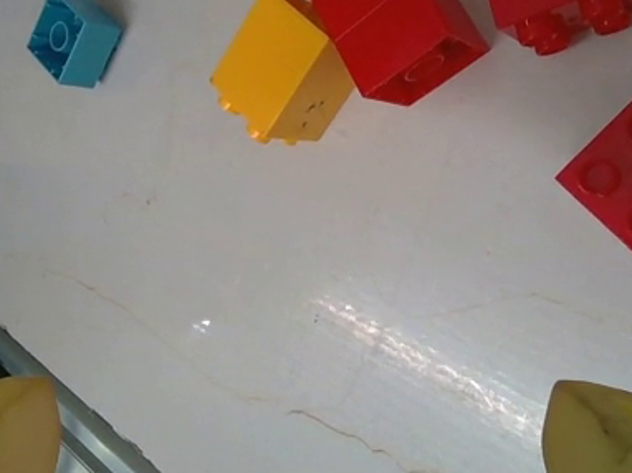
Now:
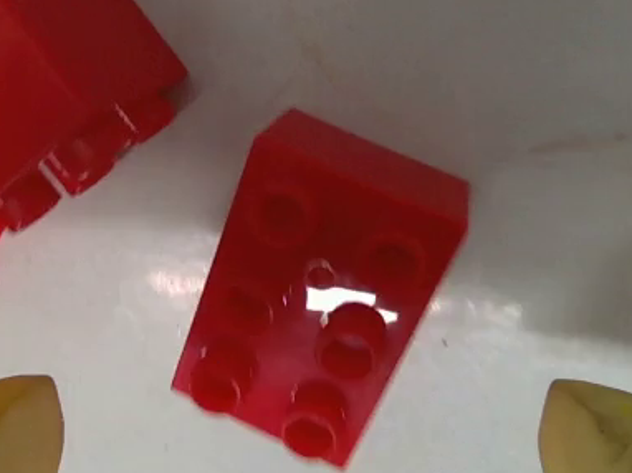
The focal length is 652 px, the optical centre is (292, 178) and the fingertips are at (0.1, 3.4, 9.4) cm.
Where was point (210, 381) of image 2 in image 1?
[586, 181]
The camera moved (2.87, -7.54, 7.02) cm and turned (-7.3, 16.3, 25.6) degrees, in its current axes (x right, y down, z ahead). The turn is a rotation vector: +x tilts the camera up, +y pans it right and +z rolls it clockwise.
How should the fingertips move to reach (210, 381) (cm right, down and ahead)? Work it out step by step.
Same point in image 1: (586, 181)
Lens distortion: small
Corrected for the turn = (586, 181) rotated by (7.3, -16.3, -25.6) degrees = (349, 22)
Shift in y = 22 - 381 = -359 px
Pixels from centre = 22 - 178 = -156 px
Depth = (focal length · move down - pixels from centre · move ahead) / shift = (652 · (-7.54) - (-156) · 7.02) / (-359) = (-4916.08 - (-1095.12)) / (-359) = -3820.96 / (-359) = 10.6 cm
Right of the camera = (x - centre x) · depth / focal length = (210 - 292) · 10.6 / 652 = -1.3 cm
Down from the camera = (y - centre y) · depth / focal length = (381 - 178) · 10.6 / 652 = 3.3 cm
Offset = (right, down, depth) - fingertips = (-1.3, 3.3, 10.6) - (0.1, 3.4, 9.4) = (-1.4, -0.1, 1.2) cm
Is that point where the fingertips would close? maybe
